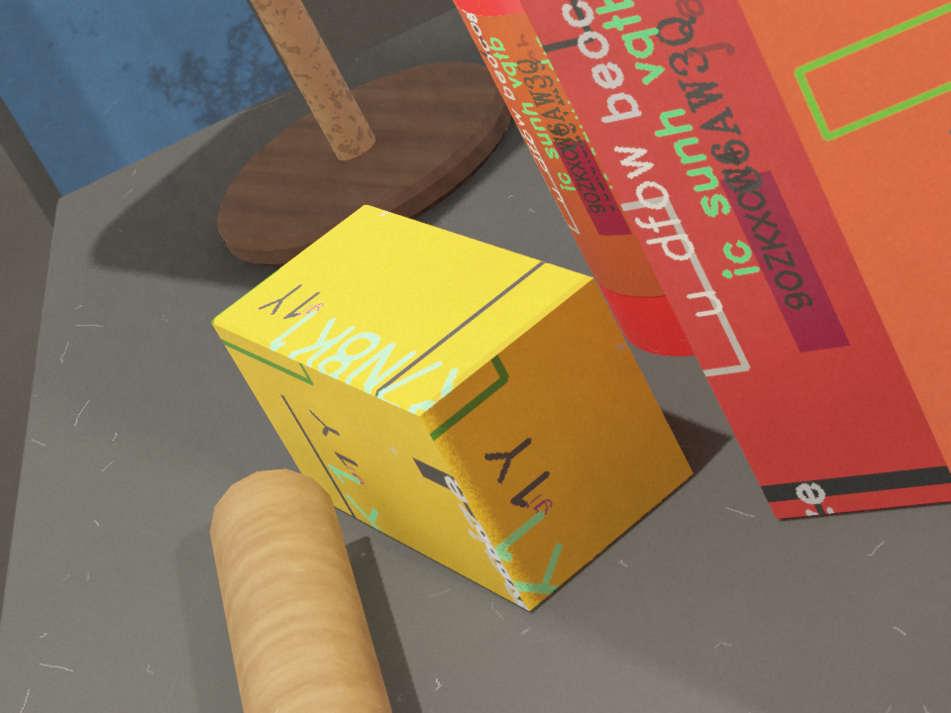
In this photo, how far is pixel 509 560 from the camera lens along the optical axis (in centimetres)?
45.5

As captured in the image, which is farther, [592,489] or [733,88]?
[592,489]

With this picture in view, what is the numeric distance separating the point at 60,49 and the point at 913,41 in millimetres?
2706

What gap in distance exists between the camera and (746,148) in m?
0.401

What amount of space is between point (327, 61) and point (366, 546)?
6.75 inches

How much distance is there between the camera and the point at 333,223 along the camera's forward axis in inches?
24.36

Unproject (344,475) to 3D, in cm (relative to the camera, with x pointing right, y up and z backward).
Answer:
(-2.6, -2.3, -50.1)

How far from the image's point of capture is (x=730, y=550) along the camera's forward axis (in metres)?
0.449

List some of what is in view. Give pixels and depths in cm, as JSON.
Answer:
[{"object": "box", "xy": [457, 399], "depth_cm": 44.3}]

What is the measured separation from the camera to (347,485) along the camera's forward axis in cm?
50.4

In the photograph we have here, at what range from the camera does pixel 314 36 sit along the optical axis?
2.076ft

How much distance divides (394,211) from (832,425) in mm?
206

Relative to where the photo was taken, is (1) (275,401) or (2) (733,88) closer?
(2) (733,88)

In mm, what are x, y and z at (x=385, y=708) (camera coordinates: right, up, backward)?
(-15, -59, -429)

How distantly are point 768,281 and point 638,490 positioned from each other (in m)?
0.065

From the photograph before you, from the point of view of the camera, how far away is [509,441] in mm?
450

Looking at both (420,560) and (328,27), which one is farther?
(328,27)

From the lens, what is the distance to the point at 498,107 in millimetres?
635
